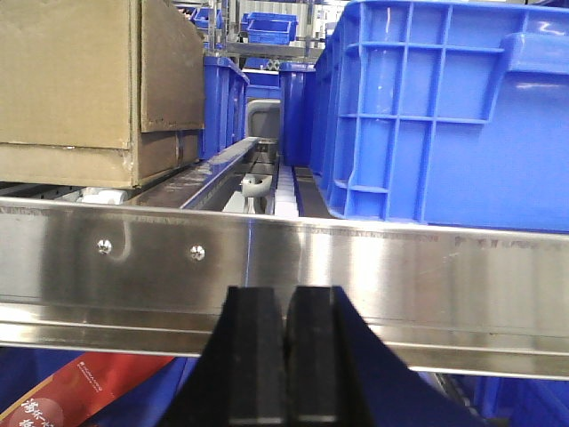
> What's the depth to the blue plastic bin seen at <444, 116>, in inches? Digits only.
12.2
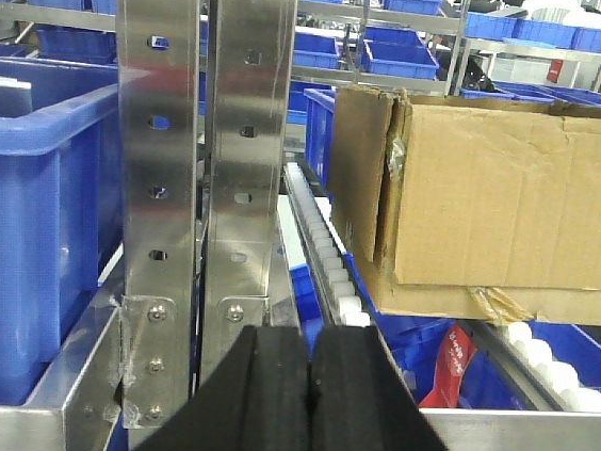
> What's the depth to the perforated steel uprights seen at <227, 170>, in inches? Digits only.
14.1
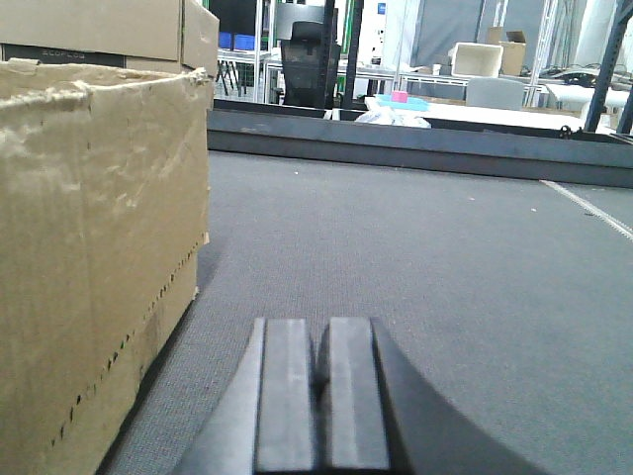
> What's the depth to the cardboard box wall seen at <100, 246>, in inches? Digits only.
8.1
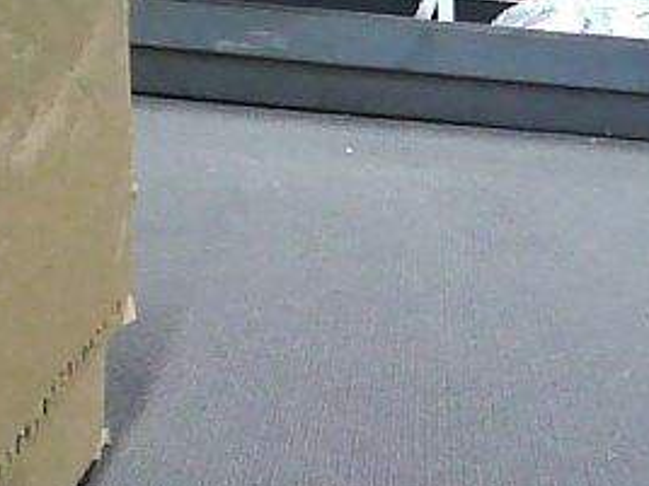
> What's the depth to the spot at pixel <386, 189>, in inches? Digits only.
32.4
